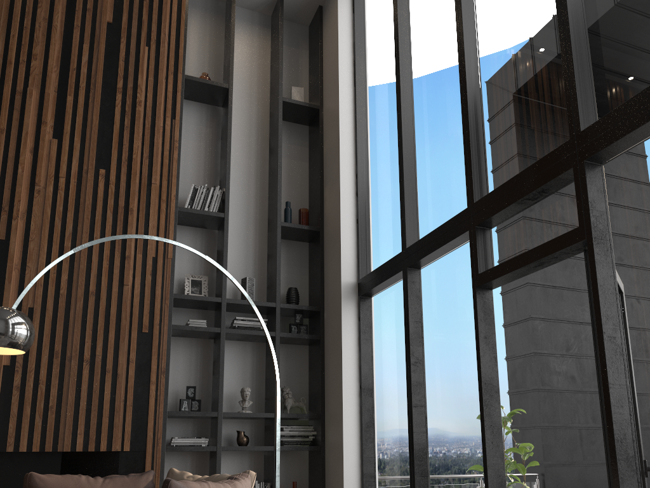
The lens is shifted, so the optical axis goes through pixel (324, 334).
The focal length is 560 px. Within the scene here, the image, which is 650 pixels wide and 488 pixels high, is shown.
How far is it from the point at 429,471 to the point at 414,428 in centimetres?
31

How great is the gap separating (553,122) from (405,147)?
1.57 metres

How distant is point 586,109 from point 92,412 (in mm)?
3867

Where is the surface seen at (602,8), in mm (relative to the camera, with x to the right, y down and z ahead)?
(1383, -1626, 2774)

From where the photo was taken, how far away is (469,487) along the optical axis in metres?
3.50

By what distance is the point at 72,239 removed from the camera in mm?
4506

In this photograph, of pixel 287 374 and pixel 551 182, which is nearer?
pixel 551 182

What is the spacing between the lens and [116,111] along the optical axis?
4.82 meters

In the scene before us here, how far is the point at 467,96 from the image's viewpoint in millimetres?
3639

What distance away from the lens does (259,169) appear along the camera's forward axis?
5.78 metres

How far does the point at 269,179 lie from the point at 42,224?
2263mm

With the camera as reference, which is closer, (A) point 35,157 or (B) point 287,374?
(A) point 35,157

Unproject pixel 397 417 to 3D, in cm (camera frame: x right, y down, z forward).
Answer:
(58, 66, 443)

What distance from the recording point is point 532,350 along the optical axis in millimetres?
6450

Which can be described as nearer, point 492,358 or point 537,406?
point 492,358

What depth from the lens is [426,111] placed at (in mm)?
4328

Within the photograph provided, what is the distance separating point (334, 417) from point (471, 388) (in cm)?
168

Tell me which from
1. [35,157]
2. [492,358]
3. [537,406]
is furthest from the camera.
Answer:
[537,406]

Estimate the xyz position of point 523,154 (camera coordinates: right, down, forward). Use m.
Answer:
(1.16, -1.05, 3.25)

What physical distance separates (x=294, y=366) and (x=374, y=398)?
1027 millimetres

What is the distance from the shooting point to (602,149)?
258 cm

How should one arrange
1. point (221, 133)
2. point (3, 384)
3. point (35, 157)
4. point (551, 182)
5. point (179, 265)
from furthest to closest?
1. point (221, 133)
2. point (179, 265)
3. point (35, 157)
4. point (3, 384)
5. point (551, 182)

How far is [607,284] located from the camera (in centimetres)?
257
